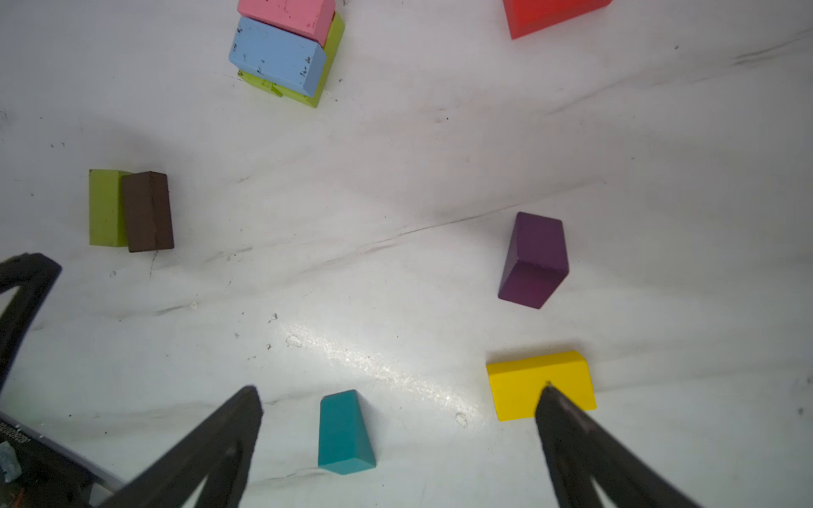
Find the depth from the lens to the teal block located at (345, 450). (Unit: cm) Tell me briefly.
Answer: Looks like 19.4 centimeters.
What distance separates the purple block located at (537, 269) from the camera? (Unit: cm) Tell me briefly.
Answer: Somewhere near 16.7 centimeters.
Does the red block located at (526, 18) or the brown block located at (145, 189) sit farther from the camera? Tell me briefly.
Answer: The brown block is the more distant one.
